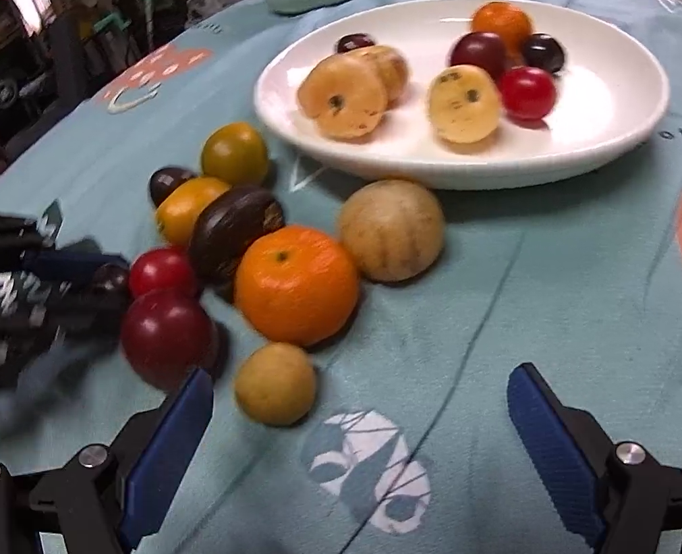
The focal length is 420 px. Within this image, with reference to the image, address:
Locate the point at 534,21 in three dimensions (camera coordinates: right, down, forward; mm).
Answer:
(152, -202, 258)

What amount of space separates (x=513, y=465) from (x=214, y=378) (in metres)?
0.113

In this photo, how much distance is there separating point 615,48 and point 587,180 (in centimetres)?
13.4

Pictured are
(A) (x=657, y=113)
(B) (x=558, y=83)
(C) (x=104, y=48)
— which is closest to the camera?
(A) (x=657, y=113)

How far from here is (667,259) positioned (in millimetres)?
133

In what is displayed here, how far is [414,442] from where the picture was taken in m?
0.124

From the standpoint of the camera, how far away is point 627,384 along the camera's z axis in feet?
0.371

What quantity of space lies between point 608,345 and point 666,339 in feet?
0.083

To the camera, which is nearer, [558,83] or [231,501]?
[231,501]

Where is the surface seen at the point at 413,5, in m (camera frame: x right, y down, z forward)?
(0.059, -0.231, 0.295)

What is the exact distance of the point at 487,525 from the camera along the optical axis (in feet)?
0.335

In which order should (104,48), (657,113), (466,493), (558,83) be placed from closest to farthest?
(466,493) < (657,113) < (558,83) < (104,48)

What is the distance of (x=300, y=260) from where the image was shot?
14.0 centimetres

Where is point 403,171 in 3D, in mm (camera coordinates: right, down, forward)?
(24, -41, 155)

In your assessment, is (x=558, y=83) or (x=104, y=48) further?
(x=104, y=48)

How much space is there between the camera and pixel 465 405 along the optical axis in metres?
0.127

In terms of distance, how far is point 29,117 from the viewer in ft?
8.859

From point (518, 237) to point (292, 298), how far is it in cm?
9.5

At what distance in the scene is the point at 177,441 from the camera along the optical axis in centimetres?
8.9

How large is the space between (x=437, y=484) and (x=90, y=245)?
0.230 meters

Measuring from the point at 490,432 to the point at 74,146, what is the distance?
415mm

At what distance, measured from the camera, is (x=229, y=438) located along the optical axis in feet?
0.450

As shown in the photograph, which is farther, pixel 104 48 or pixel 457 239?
pixel 104 48
